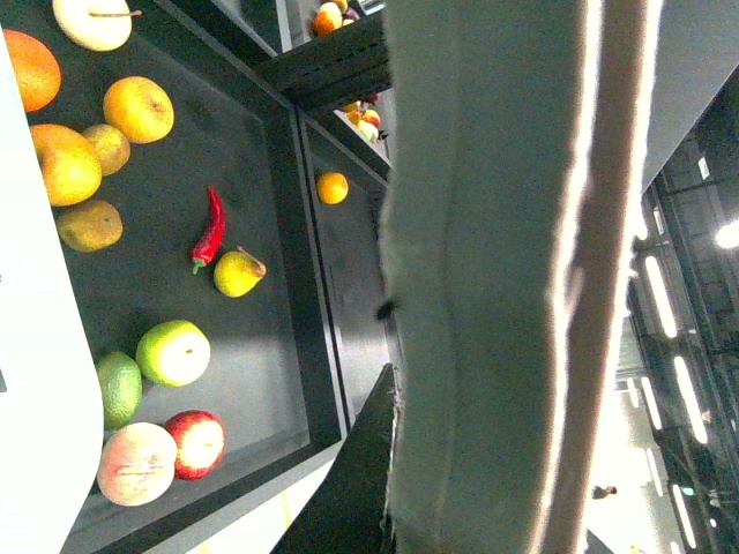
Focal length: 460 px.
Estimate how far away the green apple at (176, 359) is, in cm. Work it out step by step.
Actual size ≈ 7.6 cm
Endpoints: (159, 324), (188, 382)
Size in pixels = √((188 - 159)² + (382 - 324)²) = 65 px
Distance = focal length · actual size / size in pixels = 460 · 7.6 / 65 = 53.8 cm
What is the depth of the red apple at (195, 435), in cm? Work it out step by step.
Actual size ≈ 7.3 cm
Endpoints: (190, 411), (204, 474)
Size in pixels = √((204 - 190)² + (474 - 411)²) = 65 px
Distance = focal length · actual size / size in pixels = 460 · 7.3 / 65 = 51.7 cm
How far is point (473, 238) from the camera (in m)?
0.051
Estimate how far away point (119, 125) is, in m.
0.562
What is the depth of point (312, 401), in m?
0.840
